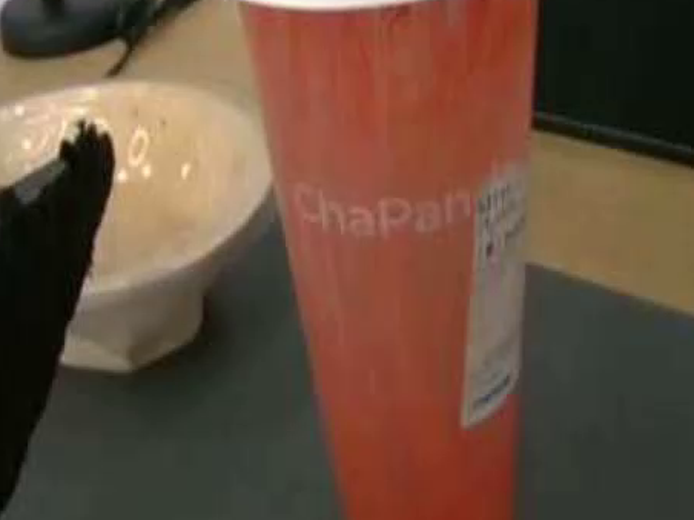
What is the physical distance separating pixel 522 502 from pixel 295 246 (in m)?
0.136

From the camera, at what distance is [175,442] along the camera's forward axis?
333 millimetres

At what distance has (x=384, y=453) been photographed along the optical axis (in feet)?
0.715

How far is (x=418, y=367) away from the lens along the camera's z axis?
20.0 cm

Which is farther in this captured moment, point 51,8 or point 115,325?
point 51,8

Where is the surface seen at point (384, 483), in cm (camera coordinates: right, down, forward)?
(1.1, 4.9, 22.5)

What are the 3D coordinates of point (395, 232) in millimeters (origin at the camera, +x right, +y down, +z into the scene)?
(12, -5, 181)

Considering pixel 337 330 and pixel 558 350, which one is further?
pixel 558 350

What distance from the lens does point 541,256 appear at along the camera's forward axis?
39.1 cm

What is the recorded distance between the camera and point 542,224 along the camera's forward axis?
410 millimetres

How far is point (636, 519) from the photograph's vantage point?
277 mm

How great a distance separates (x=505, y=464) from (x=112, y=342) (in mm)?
183

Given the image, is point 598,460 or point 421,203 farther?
point 598,460

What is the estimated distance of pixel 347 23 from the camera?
0.158 metres

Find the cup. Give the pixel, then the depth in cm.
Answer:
[387, 223], 18.1 cm

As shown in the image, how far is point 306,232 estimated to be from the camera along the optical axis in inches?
7.72

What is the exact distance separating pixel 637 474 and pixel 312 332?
14.9 cm

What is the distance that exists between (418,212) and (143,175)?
26.3cm
